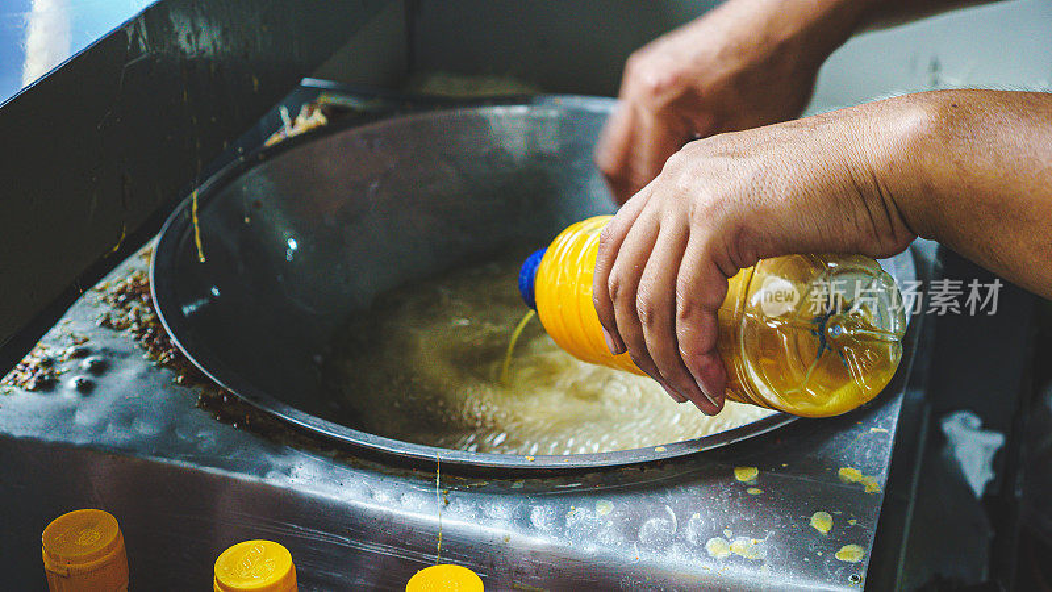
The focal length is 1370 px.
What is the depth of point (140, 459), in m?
0.761
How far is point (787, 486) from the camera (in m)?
0.755
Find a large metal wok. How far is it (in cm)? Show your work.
Position in the image: (372, 245)
Edges: (157, 303), (904, 255)
Apparent size = sqrt((904 - 157)^2 + (303 - 255)^2) = 749 px
Real size: about 58.0 cm
Depth = focal length * real size / apparent size = 1370 * 58.0 / 749 = 106.1 cm
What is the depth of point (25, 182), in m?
0.632
